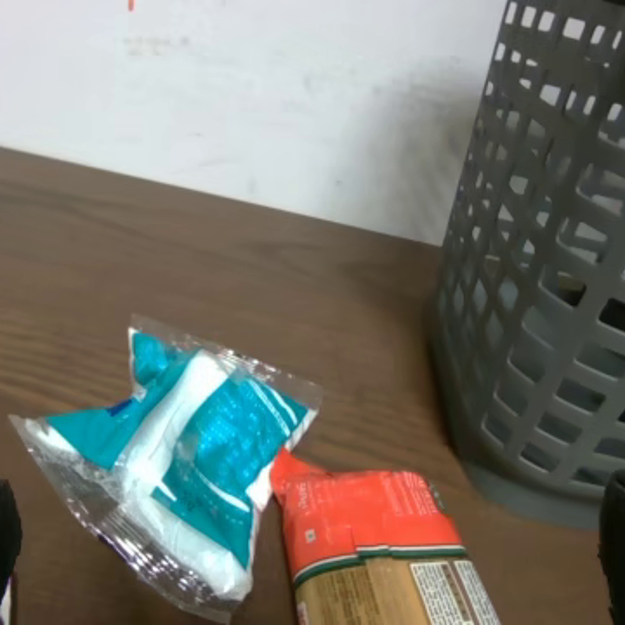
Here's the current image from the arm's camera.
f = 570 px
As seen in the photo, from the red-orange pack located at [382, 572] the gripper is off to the left.
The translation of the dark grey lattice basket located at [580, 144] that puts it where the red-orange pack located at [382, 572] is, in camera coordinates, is 0.081 m left, 0.176 m down and 0.003 m forward.
